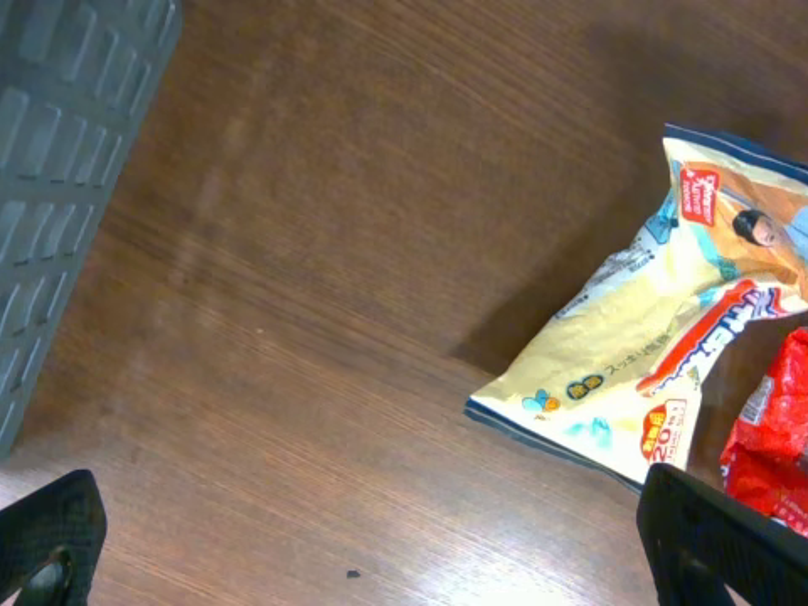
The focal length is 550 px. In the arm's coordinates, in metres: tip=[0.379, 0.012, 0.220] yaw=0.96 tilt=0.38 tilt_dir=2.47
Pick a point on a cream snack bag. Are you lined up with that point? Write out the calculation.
Cream snack bag: pixel (756, 241)
Where the gripper would land: (363, 329)
Gap right in the picture: about 0.171 m
Gap up in the picture: about 0.051 m
Picture right, in the arm's axes = (cos(yaw), sin(yaw)) = (cos(0.96), sin(0.96)) = (0.574, 0.819)
Picture up, in the arm's axes = (-sin(yaw), cos(yaw)) = (-0.819, 0.574)
Move = gap right * picture right + gap up * picture up = 0.171 * (0.574, 0.819) + 0.051 * (-0.819, 0.574) = (0.056, 0.169) m
Goal = tip + move = (0.379, 0.012) + (0.056, 0.169) = (0.435, 0.181) m
Length of the move = sqrt(0.056^2 + 0.169^2) = 0.178 m
Lined up (within 0.02 m)? 0.178 >= 0.02, so no
